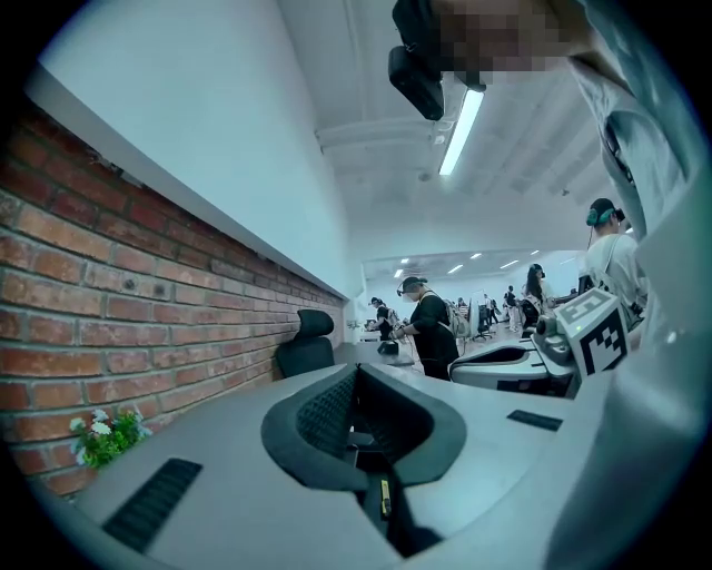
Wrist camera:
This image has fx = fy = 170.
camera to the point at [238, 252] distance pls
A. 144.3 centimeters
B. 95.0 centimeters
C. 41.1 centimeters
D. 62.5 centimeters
D
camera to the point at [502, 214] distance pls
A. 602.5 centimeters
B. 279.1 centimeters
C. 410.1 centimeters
B
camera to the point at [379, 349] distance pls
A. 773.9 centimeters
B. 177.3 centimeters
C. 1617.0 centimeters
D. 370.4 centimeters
B
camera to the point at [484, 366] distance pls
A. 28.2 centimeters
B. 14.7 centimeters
B
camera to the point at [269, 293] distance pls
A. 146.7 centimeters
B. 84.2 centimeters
B
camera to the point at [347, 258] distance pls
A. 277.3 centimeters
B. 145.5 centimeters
A
